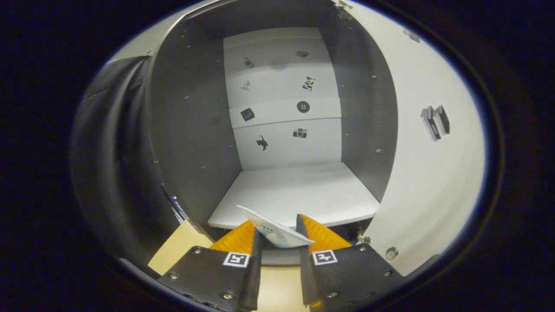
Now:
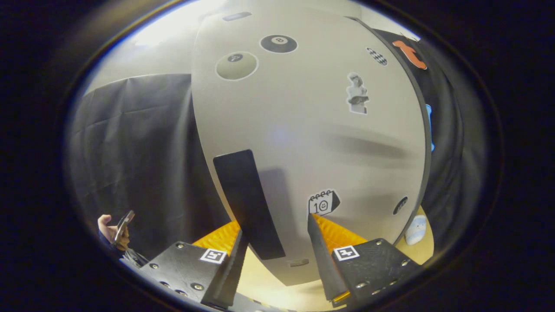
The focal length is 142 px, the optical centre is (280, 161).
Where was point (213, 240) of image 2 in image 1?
on the gripper
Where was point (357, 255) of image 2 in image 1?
on the gripper
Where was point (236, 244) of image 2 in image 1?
on the gripper
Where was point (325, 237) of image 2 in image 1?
moved
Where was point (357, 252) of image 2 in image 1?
on the gripper
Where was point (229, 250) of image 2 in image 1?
on the gripper
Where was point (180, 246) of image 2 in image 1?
on the gripper
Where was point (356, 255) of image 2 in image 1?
on the gripper
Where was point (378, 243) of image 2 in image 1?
on the gripper
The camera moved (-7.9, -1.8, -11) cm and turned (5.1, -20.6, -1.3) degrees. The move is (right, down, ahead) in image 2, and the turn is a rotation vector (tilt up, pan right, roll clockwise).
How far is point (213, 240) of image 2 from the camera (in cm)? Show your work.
Match in image 1: it moves with the camera, so can't triangulate
Depth by eye ≈ 8.6 cm
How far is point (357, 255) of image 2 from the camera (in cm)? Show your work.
Match in image 1: it moves with the camera, so can't triangulate
Depth by eye ≈ 5.6 cm
